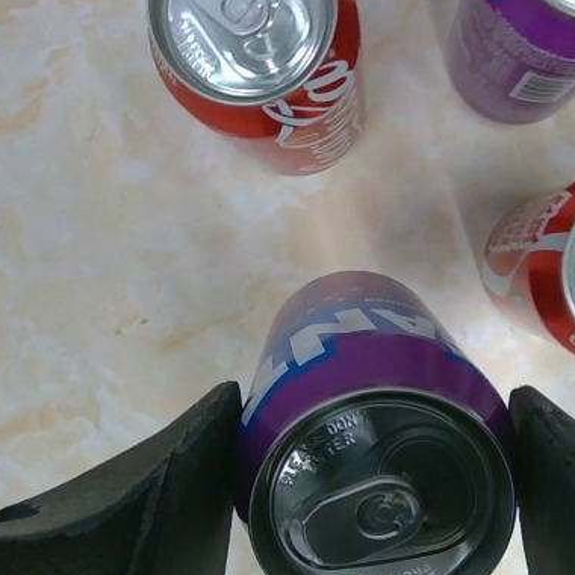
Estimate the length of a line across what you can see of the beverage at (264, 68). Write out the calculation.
Real size ≈ 5.9 cm
Endpoints: (158, 68), (356, 68)
Size in pixels = 356 − 158 = 198 px
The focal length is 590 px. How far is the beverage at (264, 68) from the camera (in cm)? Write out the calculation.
Distance = focal length × real size ÷ size in pixels = 590 × 5.9 ÷ 198 = 17.6 cm
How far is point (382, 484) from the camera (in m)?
0.113
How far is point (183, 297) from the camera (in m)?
0.289
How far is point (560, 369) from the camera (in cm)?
29.2
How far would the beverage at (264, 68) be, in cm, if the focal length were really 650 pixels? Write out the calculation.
Distance = focal length × real size ÷ size in pixels = 650 × 5.9 ÷ 198 = 19.4 cm
